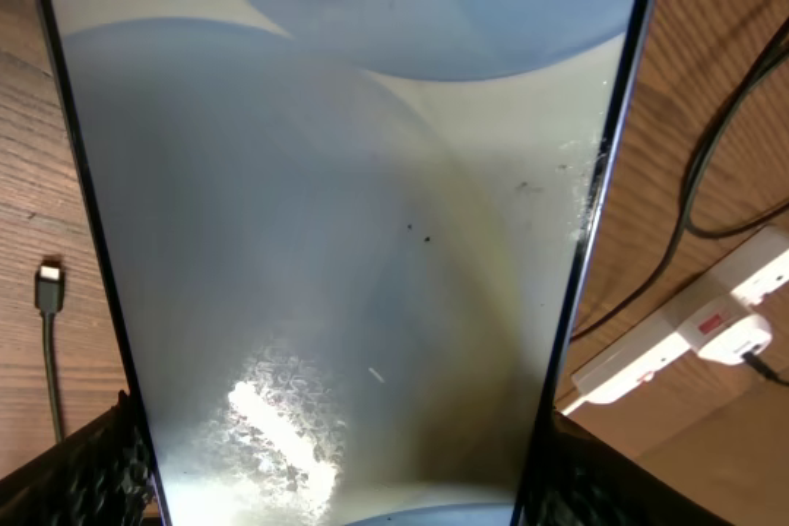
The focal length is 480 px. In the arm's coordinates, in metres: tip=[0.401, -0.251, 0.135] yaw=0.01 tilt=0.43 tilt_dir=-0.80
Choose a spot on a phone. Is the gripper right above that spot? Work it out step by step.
Phone: pixel (342, 152)
Spot straight below the gripper: (341, 431)
Gap right in the picture ≈ 0.005 m
Gap up in the picture ≈ 0.055 m
Picture right, in the arm's axes = (cos(yaw), sin(yaw)) = (cos(0.01), sin(0.01)) = (1.000, 0.010)
Picture up, in the arm's axes = (-sin(yaw), cos(yaw)) = (-0.010, 1.000)
Move = gap right · picture right + gap up · picture up = 0.005 · (1.000, 0.010) + 0.055 · (-0.010, 1.000) = (0.004, 0.055) m
Goal = tip + move = (0.401, -0.251) + (0.004, 0.055) = (0.405, -0.196) m
Distance to move = √(0.004² + 0.055²) = 0.055 m
Lined up (within 0.02 m)? 0.055 ≥ 0.02, so no
